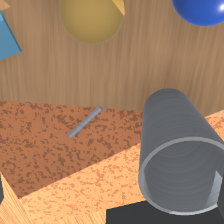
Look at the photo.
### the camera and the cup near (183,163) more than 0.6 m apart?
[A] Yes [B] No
B

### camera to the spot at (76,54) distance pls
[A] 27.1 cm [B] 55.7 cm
A

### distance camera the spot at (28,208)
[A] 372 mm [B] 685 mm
A

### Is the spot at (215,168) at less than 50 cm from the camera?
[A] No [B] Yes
B

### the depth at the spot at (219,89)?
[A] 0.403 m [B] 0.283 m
B

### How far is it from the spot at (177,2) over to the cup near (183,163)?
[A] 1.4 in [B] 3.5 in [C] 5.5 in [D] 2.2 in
C

